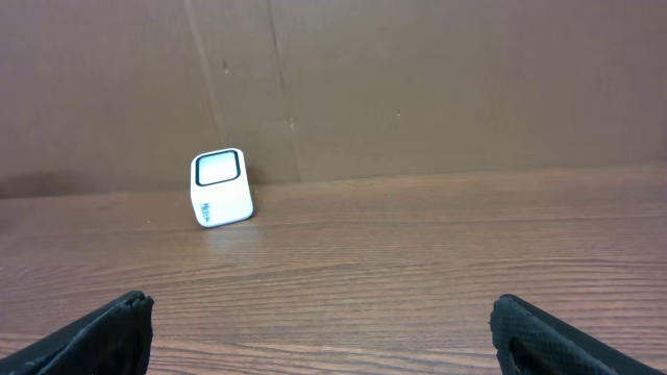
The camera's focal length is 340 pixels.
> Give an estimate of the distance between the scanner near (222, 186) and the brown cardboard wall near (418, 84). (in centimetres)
35.6
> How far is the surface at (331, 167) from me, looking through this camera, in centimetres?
64.1
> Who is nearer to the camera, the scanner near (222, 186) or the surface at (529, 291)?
surface at (529, 291)
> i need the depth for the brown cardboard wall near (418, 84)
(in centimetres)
55.4
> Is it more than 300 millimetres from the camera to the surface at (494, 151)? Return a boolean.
True
